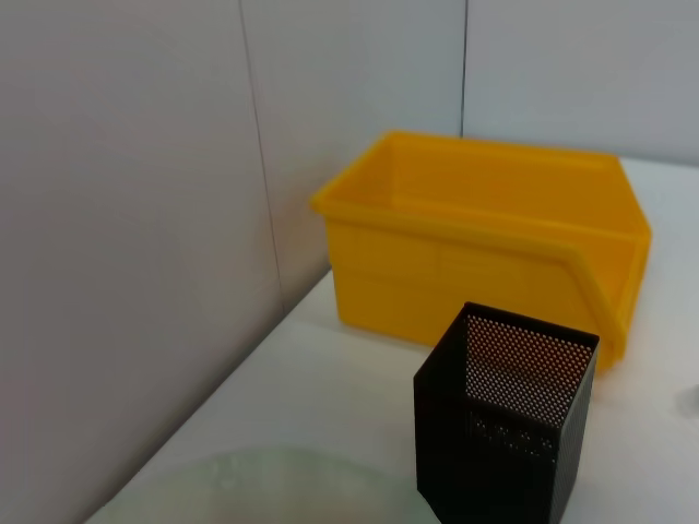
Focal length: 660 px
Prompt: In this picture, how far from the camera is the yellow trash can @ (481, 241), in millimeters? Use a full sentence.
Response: In this image, the depth of the yellow trash can @ (481, 241) is roughly 421 mm.

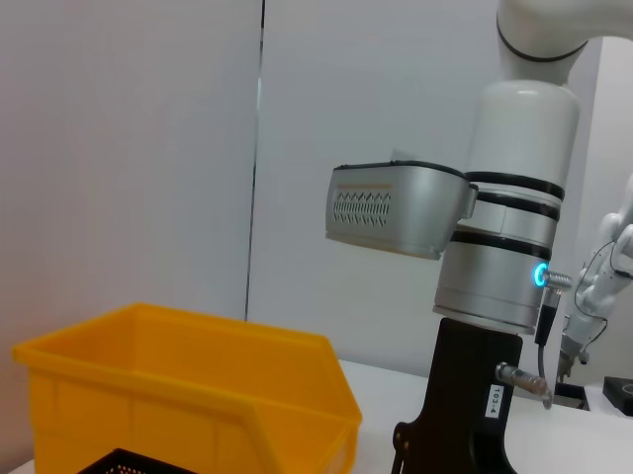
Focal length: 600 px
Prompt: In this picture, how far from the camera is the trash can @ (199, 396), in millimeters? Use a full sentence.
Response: In this image, the depth of the trash can @ (199, 396) is roughly 369 mm.

